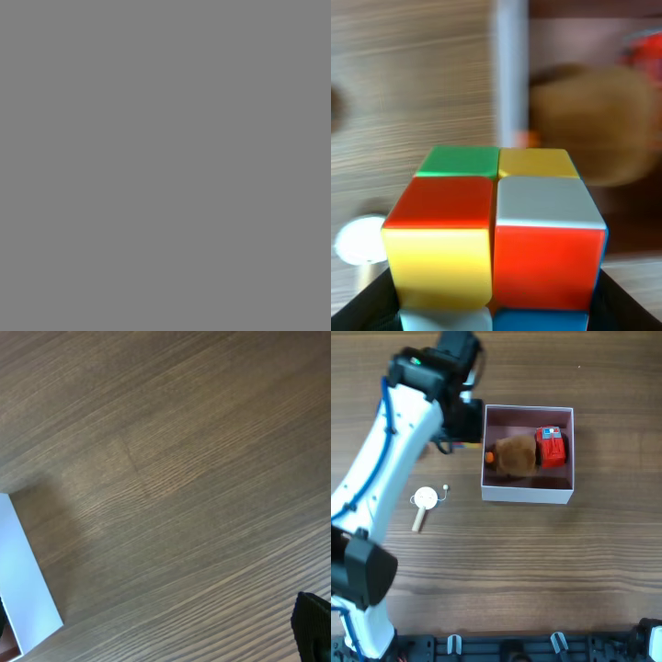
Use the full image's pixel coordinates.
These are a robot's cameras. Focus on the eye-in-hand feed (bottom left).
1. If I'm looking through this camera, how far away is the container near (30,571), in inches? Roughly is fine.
14 inches
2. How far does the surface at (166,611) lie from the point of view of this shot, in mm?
359 millimetres
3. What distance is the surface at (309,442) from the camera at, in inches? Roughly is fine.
14 inches
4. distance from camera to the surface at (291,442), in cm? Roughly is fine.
36 centimetres
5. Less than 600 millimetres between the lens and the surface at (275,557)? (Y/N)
Y
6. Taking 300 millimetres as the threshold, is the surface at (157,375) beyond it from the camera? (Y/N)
Y
